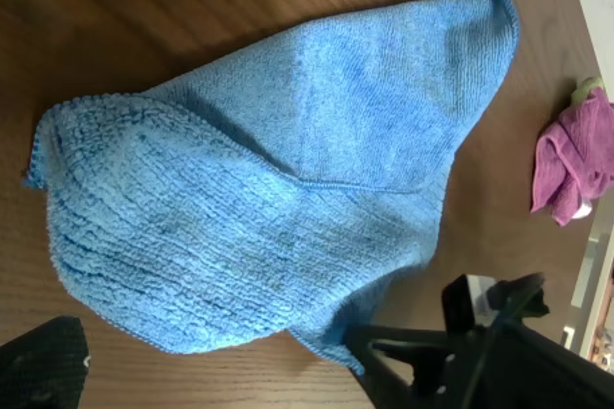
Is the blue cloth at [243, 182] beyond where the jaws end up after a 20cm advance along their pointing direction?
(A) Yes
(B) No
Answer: B
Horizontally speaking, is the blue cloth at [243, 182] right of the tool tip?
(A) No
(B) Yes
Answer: A
